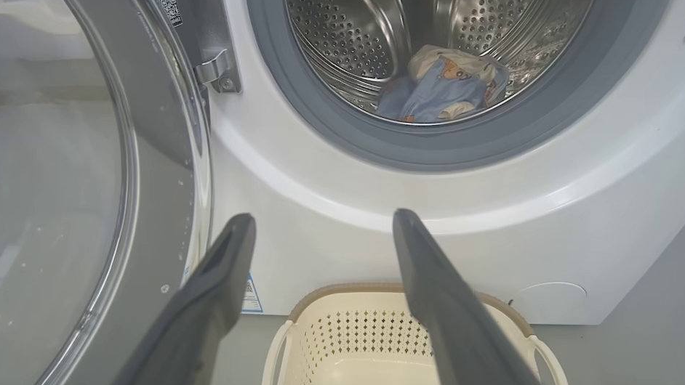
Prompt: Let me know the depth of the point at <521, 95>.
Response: About 0.39 m

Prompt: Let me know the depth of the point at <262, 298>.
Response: About 0.53 m

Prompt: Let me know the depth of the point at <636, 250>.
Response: About 0.42 m

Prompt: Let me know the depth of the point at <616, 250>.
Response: About 0.42 m

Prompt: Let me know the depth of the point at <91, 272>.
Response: About 0.22 m

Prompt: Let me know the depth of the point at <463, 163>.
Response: About 0.37 m

